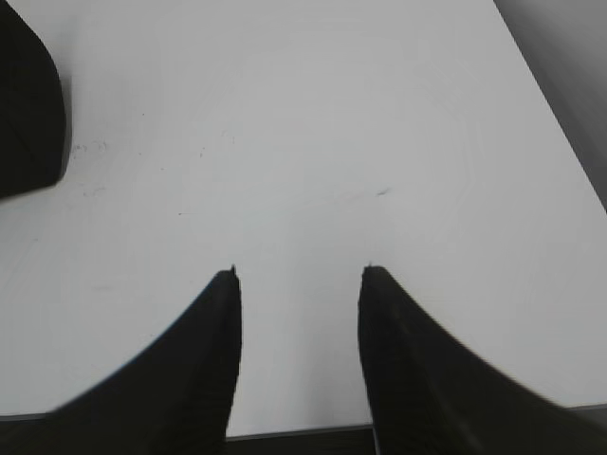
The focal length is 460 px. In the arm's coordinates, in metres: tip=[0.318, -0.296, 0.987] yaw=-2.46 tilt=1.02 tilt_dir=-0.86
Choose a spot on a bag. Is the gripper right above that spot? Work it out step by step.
Bag: at (28, 105)
Where the gripper would land: (316, 435)
Gap right in the picture ≈ -0.229 m
Gap up in the picture ≈ 0.248 m
Picture right, in the arm's axes = (cos(yaw), sin(yaw)) = (cos(-2.46), sin(-2.46)) = (-0.777, -0.630)
Picture up, in the arm's axes = (-sin(yaw), cos(yaw)) = (0.630, -0.777)
Move = gap right × picture right + gap up × picture up = -0.229 × (-0.777, -0.630) + 0.248 × (0.630, -0.777) = (0.334, -0.048) m
Target = tip + move = (0.318, -0.296) + (0.334, -0.048) = (0.652, -0.344) m
Distance to move = √(0.334² + (-0.048)²) = 0.337 m
Lined up (within 0.02 m)? 0.337 ≥ 0.02, so no
